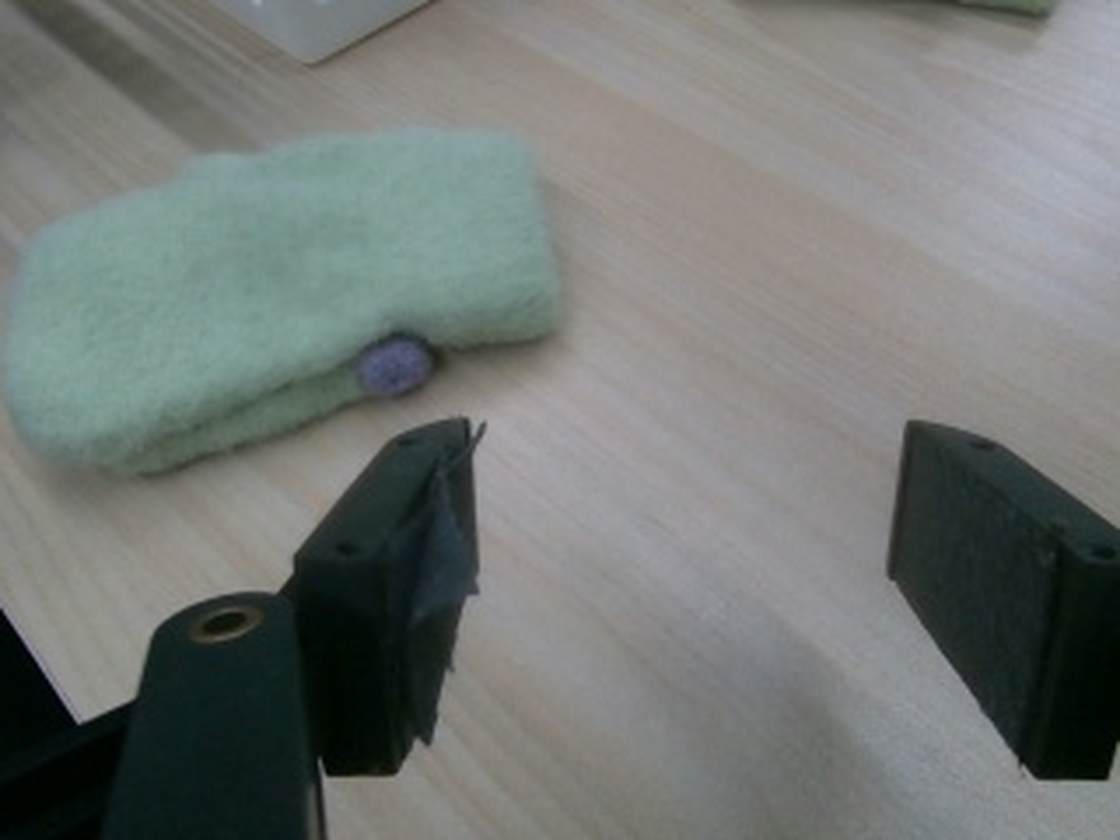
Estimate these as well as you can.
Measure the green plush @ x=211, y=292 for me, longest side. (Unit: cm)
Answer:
I'd put the green plush @ x=211, y=292 at 11.6 centimeters.
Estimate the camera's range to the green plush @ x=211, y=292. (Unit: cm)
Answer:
It's 15.1 centimeters away.
